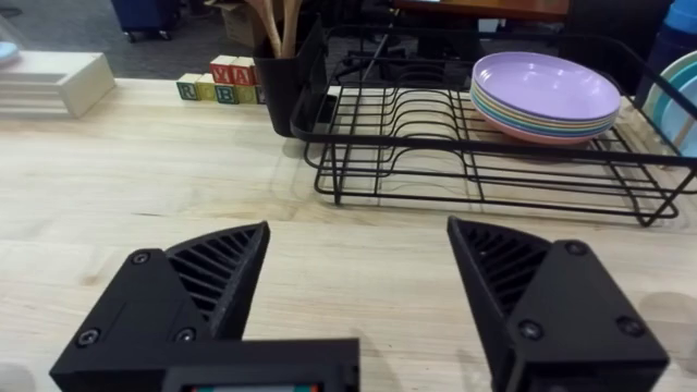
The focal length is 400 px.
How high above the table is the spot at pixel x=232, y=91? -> 2.0 cm
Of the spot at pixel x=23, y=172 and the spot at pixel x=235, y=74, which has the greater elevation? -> The spot at pixel x=235, y=74
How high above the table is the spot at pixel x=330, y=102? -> 3.4 cm
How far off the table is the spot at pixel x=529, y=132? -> 4.7 cm
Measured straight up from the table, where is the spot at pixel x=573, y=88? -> 5.2 cm
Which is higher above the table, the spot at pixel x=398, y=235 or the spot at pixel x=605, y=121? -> The spot at pixel x=605, y=121
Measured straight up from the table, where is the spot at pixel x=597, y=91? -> 6.2 cm
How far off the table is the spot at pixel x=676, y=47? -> 9.8 cm
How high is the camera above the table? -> 28.9 cm
